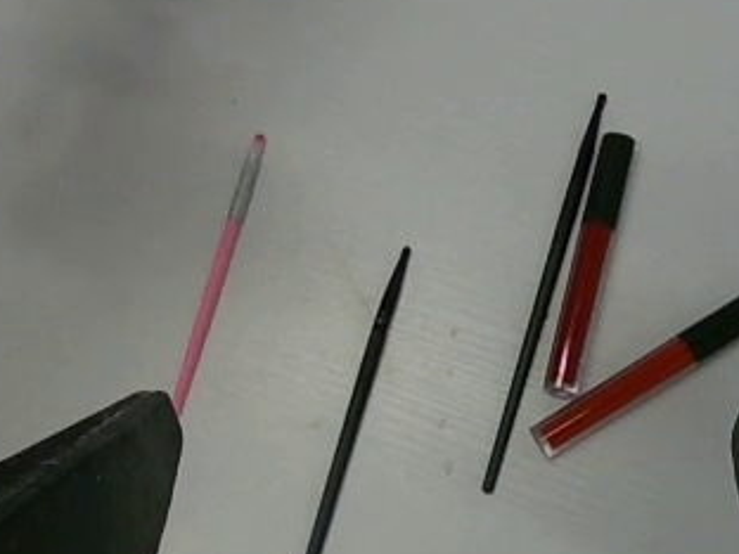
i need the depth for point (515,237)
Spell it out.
Three hundred fifty-nine millimetres.
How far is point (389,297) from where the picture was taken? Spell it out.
Three hundred fifty-nine millimetres.
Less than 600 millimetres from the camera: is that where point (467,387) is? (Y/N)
Y.
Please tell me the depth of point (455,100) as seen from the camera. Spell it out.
Three hundred seventy-seven millimetres.
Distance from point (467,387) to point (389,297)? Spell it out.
Forty-six millimetres.
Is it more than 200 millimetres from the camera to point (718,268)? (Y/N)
Y.
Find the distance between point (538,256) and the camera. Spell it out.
Three hundred fifty-six millimetres.
